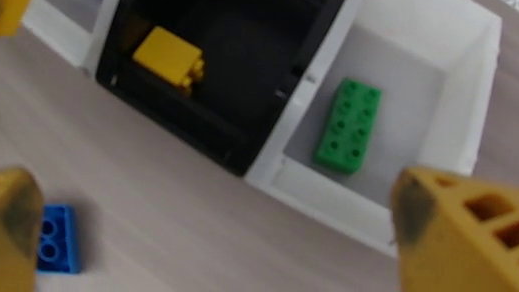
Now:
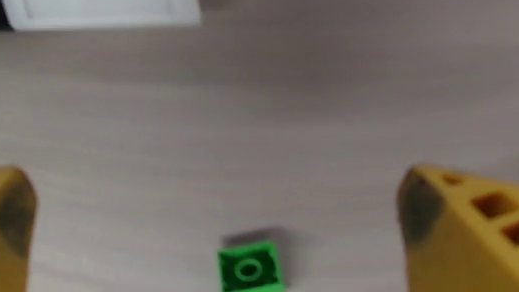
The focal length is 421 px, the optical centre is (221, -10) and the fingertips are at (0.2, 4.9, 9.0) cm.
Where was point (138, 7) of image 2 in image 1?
[371, 230]
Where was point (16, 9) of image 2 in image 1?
[266, 171]
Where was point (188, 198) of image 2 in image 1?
out of view
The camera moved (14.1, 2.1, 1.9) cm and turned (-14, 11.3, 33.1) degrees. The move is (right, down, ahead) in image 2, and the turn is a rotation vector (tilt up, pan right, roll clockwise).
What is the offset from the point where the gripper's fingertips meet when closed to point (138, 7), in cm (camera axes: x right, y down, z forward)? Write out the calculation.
In image 1: (371, 230)
Lens distortion: too large to triangulate
Estimated depth ≈ 22.9 cm
Right of the camera = (x - centre x) · depth / focal length = (138 - 221) · 22.9 / 421 = -4.5 cm
Down from the camera = (y - centre y) · depth / focal length = (7 - (-10)) · 22.9 / 421 = 0.9 cm
From the fingertips = (right, down, depth) - fingertips = (-4.5, 0.9, 22.9) - (0.2, 4.9, 9.0) = (-4.7, -4.0, 13.9) cm
Between the fingers? no
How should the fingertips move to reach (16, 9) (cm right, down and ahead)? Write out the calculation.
In image 1: (266, 171)
Lens distortion: too large to triangulate
Estimated depth ≈ 23.1 cm
Right of the camera ≈ -12.4 cm
Down from the camera ≈ 1.1 cm
From the fingertips = (right, down, depth) - fingertips = (-12.4, 1.1, 23.1) - (0.2, 4.9, 9.0) = (-12.6, -3.8, 14.1) cm
Between the fingers? no
